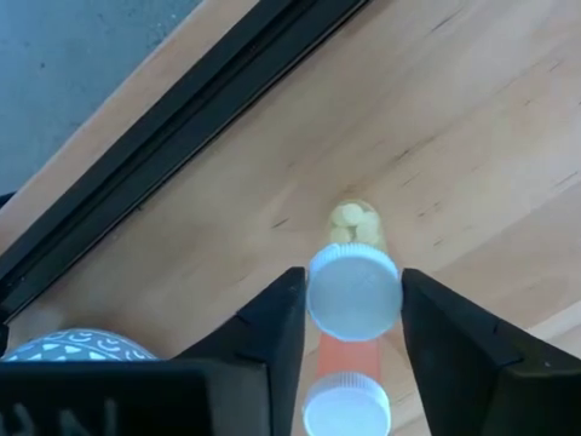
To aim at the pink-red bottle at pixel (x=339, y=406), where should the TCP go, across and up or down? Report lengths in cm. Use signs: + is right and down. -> -0.4, 3.2
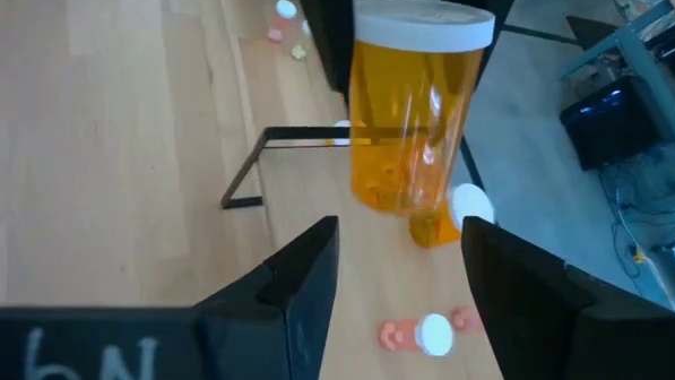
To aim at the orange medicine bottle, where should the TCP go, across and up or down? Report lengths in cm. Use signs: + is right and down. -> 0.5, -3.1
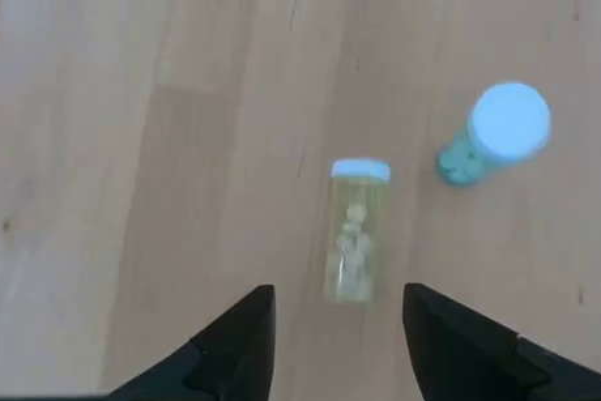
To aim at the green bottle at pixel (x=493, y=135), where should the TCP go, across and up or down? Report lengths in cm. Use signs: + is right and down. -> 5.3, -3.7
